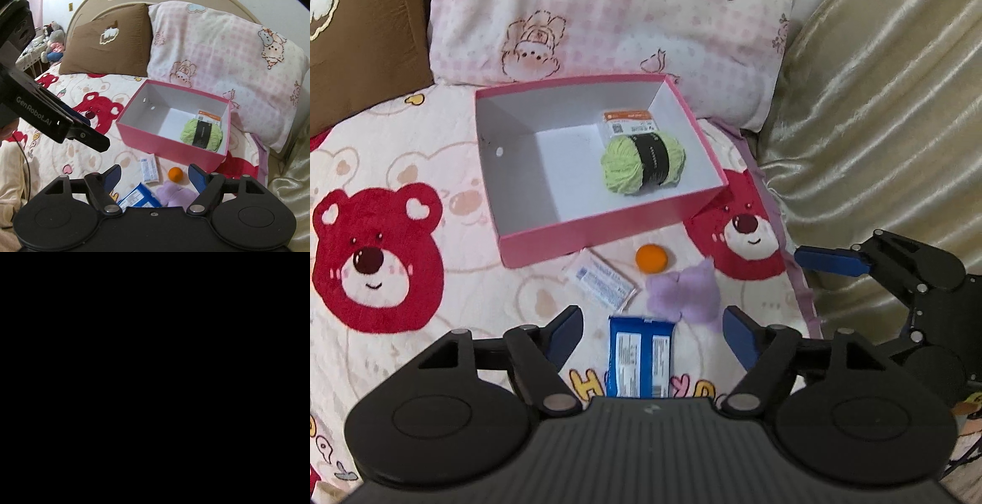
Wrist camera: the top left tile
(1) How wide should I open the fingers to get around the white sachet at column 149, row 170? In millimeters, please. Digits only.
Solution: 43
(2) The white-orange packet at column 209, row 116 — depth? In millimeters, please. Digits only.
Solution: 443
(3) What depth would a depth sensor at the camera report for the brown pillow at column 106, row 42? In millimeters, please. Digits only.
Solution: 575
